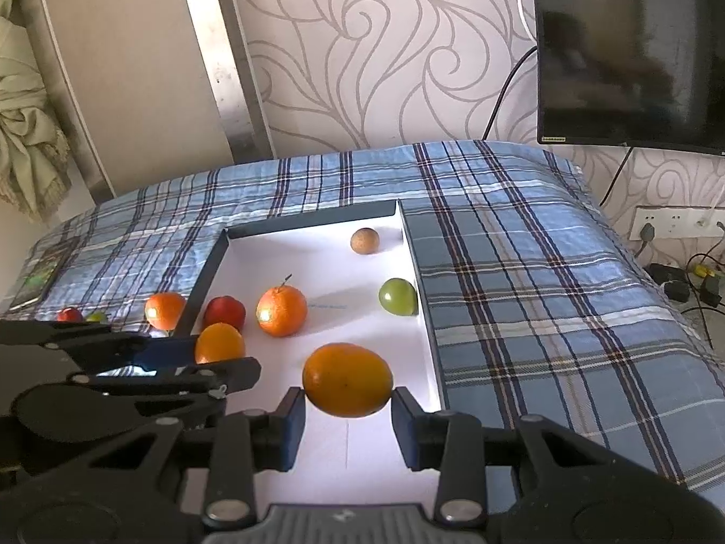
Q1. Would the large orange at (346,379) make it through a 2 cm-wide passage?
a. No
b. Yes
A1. a. No

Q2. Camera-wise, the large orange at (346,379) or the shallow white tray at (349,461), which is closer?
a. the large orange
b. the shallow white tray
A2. a. the large orange

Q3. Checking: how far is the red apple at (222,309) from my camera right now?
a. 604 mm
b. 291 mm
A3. b. 291 mm

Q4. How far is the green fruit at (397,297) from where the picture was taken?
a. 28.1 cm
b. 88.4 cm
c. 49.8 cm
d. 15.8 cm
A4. a. 28.1 cm

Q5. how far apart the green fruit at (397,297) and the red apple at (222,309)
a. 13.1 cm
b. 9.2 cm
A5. a. 13.1 cm

